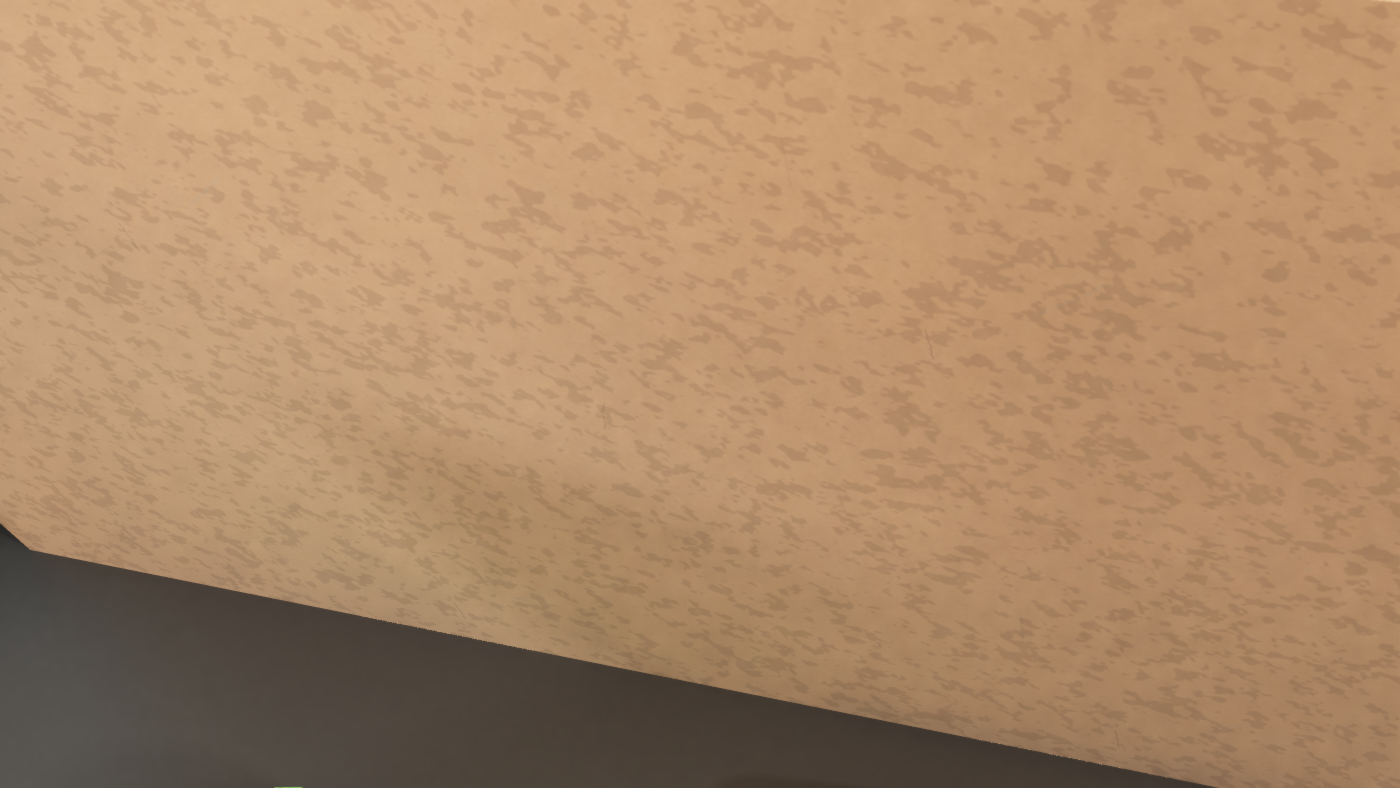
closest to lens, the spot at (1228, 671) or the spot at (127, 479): spot at (1228, 671)
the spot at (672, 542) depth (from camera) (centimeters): 43.9
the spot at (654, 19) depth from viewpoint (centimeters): 30.0
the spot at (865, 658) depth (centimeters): 45.6
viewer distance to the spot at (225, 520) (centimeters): 50.4
